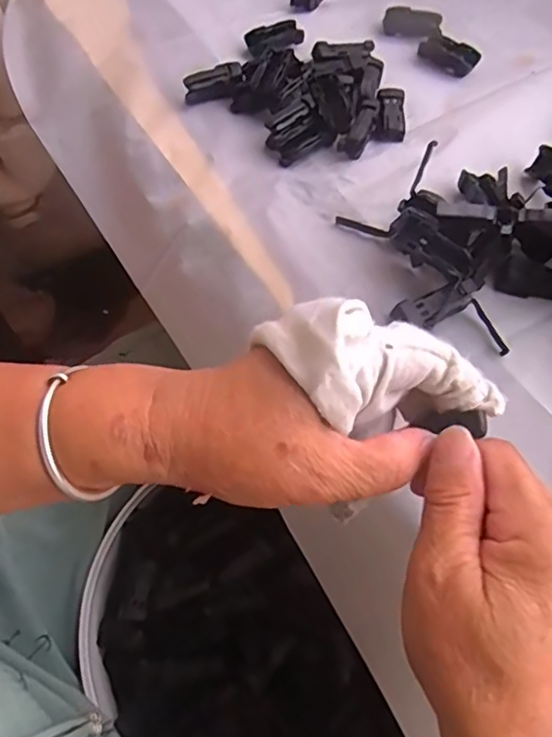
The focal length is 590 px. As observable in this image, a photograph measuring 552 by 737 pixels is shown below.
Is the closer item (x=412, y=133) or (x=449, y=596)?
(x=449, y=596)

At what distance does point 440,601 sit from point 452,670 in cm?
2.1

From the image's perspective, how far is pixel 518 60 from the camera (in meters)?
0.473

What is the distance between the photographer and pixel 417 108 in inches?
17.57

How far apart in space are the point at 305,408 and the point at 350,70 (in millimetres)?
341

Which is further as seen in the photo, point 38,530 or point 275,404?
point 38,530

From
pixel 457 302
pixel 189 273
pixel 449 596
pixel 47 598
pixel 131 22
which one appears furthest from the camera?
pixel 131 22

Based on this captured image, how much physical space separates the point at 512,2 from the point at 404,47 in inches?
4.52

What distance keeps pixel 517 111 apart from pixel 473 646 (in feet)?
1.254

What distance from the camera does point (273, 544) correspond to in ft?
1.517

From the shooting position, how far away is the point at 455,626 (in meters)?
0.198

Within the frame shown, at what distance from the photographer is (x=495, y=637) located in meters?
0.191

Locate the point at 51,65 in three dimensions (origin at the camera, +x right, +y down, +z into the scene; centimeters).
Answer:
(-18.4, -24.9, 48.7)

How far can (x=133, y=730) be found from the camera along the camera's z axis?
1.440 ft

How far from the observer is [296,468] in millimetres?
214

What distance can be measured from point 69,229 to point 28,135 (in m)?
0.220

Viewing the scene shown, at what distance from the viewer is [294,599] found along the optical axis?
445 millimetres

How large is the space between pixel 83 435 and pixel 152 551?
0.264 m

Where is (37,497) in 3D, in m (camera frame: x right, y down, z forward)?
(-0.104, 0.056, 0.259)

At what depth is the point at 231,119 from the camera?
17.40 inches

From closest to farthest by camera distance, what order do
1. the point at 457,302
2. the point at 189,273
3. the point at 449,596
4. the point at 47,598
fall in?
the point at 449,596, the point at 457,302, the point at 189,273, the point at 47,598

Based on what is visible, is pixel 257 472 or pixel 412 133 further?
pixel 412 133

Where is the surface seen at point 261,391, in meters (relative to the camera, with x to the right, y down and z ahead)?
(-0.005, 0.008, 0.216)
